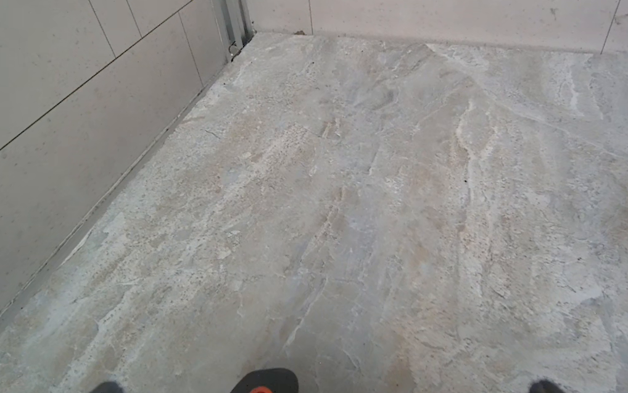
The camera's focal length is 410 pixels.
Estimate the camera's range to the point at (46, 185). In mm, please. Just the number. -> 311
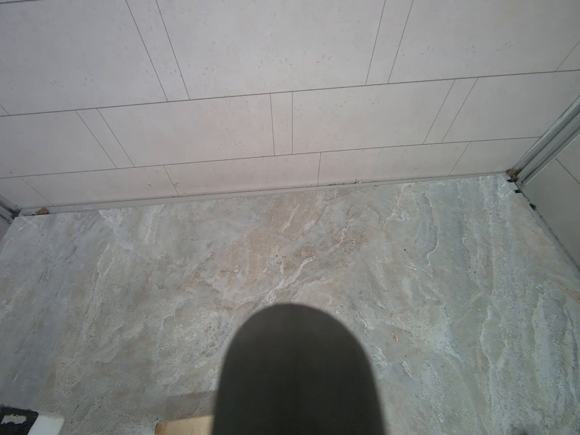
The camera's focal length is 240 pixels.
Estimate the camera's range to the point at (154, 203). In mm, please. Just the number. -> 541
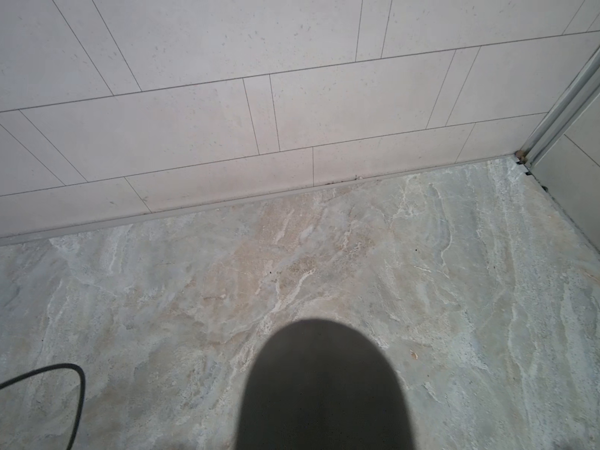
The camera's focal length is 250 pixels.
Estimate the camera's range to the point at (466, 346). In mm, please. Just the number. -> 333
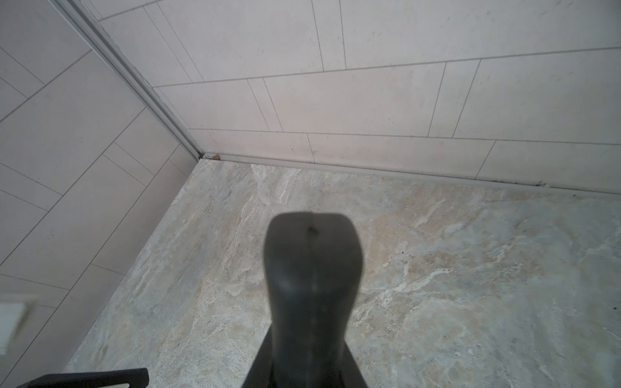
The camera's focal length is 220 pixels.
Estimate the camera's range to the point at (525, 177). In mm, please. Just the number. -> 384
